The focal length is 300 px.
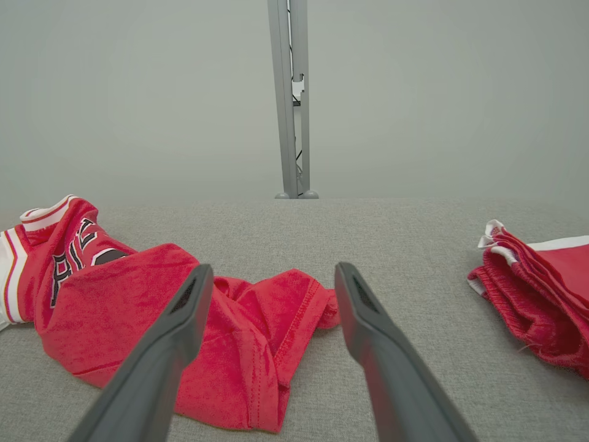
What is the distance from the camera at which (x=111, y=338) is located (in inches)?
7.99

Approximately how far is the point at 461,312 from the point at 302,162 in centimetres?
55.1

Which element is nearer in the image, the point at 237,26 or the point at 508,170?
the point at 237,26

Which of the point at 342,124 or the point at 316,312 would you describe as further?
the point at 342,124

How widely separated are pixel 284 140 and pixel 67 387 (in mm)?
624

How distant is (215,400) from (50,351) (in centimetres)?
13.4

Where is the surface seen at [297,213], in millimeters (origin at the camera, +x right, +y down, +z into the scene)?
(3, -11, 427)

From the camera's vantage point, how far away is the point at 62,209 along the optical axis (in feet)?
1.111

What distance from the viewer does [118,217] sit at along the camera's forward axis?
0.441 metres

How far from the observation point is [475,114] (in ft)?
2.174

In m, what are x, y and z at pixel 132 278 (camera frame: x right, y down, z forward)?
(-0.126, 0.044, 0.220)

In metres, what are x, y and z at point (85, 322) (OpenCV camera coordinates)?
(-0.157, 0.076, 0.207)

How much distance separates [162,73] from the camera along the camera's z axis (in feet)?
2.178

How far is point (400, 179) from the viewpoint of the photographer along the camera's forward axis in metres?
0.747

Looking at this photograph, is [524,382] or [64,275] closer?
[524,382]

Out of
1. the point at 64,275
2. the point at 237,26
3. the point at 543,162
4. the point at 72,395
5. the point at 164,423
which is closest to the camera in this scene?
the point at 164,423

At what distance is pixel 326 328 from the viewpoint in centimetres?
22.8

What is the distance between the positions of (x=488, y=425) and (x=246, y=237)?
28.0 centimetres

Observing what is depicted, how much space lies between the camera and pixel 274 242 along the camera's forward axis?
35.4cm

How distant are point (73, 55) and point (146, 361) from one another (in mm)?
855

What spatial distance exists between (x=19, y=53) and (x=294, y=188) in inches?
28.19

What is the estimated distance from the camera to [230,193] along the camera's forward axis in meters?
0.797

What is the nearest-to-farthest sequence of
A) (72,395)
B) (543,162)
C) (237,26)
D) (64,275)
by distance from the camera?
(72,395)
(64,275)
(237,26)
(543,162)
